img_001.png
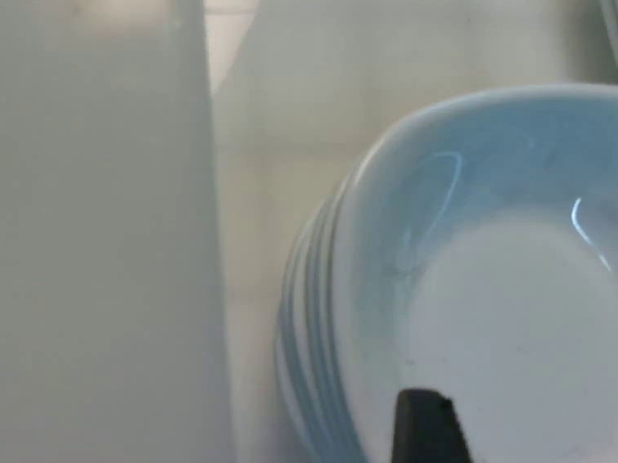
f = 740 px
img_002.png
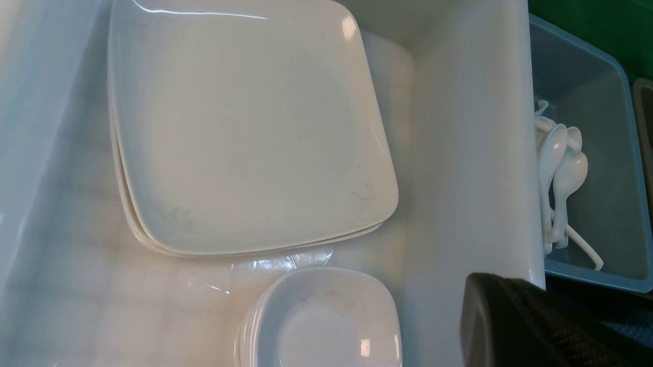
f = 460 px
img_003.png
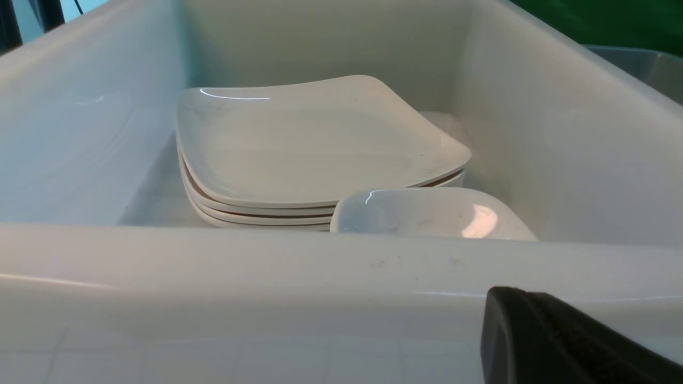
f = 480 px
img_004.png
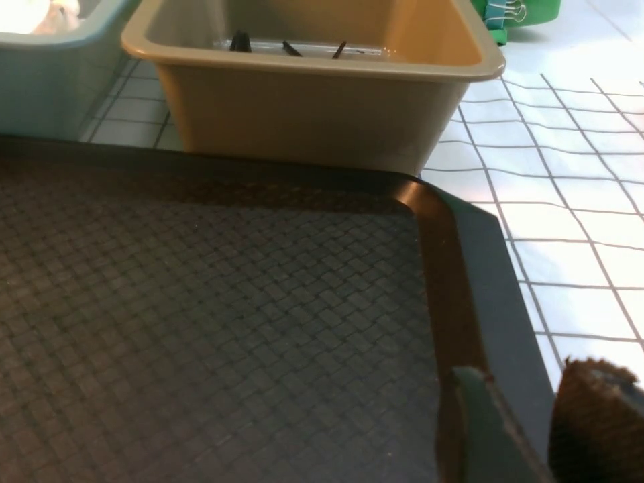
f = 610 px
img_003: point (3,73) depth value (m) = 0.261
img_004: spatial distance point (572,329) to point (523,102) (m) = 0.287
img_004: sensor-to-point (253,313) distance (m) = 0.319
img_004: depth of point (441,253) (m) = 0.358
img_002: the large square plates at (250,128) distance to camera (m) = 0.413
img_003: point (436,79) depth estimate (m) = 0.611
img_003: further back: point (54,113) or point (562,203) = point (562,203)
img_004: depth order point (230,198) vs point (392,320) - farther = point (230,198)
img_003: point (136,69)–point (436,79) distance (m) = 0.354
